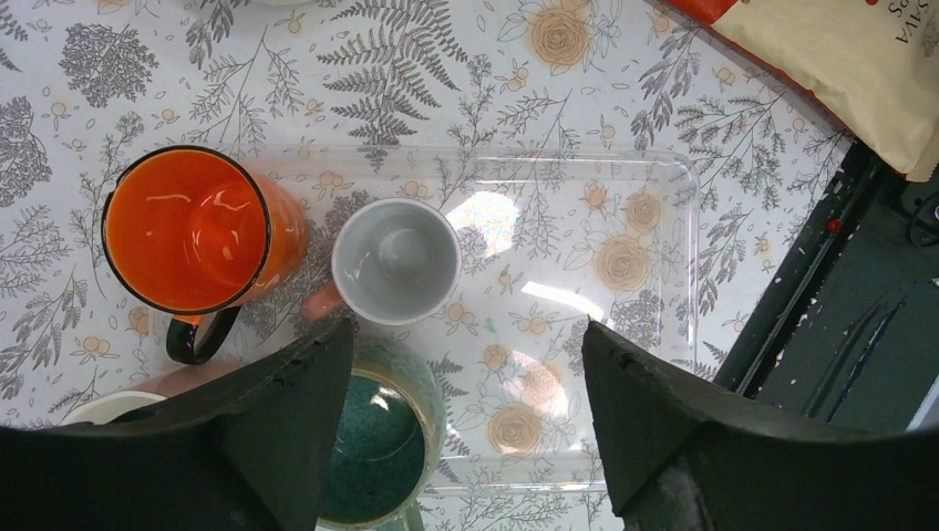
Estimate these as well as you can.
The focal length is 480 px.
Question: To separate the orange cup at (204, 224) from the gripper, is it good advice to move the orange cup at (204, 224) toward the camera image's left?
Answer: yes

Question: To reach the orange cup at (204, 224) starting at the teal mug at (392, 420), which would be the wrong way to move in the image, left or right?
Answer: right

